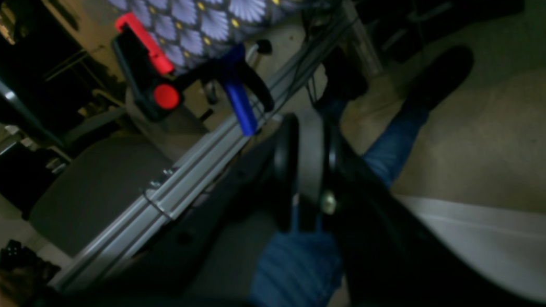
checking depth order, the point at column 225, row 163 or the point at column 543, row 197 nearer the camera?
The point at column 225, row 163
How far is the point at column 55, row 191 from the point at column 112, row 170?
About 0.212m
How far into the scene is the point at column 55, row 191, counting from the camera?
About 1.171m
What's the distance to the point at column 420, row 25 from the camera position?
About 0.774m
